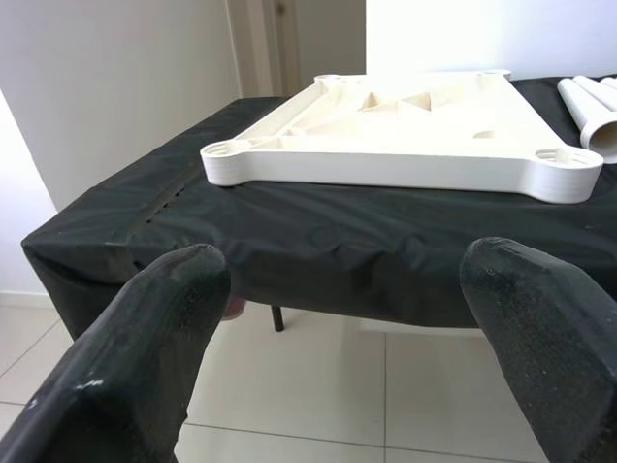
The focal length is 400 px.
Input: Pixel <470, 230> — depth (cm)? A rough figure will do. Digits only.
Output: 32
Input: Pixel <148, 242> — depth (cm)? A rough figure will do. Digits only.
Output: 35
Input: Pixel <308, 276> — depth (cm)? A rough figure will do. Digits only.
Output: 32
